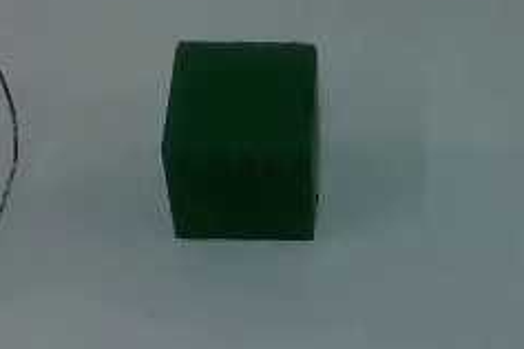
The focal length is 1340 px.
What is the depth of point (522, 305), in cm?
45.2
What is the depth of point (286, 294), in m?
0.46
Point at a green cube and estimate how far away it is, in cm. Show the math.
Pixel: (242, 142)
Endpoints: (239, 43), (239, 239)
Apparent size = 239 - 43 = 196 px
Actual size ≈ 6.8 cm
Distance from the camera = focal length × actual size / apparent size = 1340 × 6.8 / 196 = 46.5 cm
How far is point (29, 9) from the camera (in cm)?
55.4
